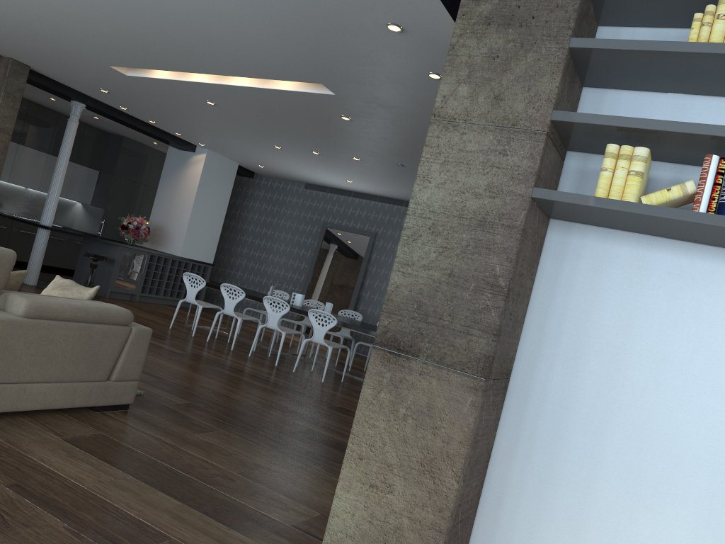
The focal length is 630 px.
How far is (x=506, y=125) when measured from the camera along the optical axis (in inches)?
101

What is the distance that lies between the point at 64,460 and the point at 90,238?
7356mm

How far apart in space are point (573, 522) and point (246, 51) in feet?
15.1

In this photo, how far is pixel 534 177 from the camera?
2.47m

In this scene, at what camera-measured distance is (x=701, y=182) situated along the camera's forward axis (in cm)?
225

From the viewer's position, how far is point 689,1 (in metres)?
2.48

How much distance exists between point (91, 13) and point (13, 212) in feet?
25.0

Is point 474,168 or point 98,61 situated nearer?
point 474,168

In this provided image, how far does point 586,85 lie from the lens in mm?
2813

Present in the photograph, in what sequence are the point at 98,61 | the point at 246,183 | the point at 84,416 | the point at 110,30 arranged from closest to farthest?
the point at 84,416 < the point at 110,30 < the point at 98,61 < the point at 246,183

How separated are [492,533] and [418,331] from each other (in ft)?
3.18

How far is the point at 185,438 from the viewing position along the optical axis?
407cm

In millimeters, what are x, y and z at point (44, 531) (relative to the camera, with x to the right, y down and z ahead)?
(-1241, 1014, 2453)

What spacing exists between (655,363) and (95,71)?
7.49 meters

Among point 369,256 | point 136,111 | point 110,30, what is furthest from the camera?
point 369,256

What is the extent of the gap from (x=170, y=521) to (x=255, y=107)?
564cm

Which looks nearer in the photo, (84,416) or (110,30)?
(84,416)

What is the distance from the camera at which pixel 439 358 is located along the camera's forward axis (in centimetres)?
255

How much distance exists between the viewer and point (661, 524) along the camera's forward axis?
8.10ft

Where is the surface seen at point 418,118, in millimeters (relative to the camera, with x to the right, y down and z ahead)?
(555, -1530, 6265)

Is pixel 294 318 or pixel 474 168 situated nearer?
pixel 474 168

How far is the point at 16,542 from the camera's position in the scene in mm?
2325

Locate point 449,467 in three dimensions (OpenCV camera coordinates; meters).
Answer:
(0.34, 0.77, 2.47)
